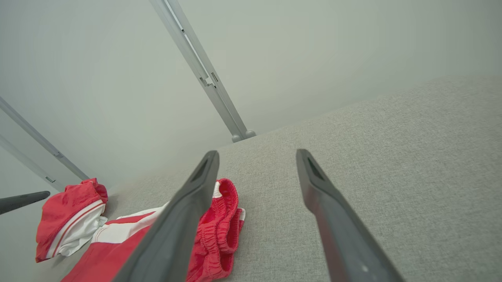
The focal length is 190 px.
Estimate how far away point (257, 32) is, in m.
0.59
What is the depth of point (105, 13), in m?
0.62
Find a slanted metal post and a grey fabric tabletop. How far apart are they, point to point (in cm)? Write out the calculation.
Slanted metal post: at (204, 74), depth: about 69.7 cm
Grey fabric tabletop: at (391, 156), depth: about 25.0 cm
Offset in the image plane: about 43.9 cm
Depth offset = 69.7 - 25.0 = 44.7 cm
Distance = sqrt(offset in the image plane^2 + depth offset^2) = sqrt(43.9^2 + 44.7^2) = 62.7 cm
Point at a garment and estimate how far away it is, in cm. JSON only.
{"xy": [224, 231], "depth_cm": 22.2}
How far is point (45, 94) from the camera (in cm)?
84.8
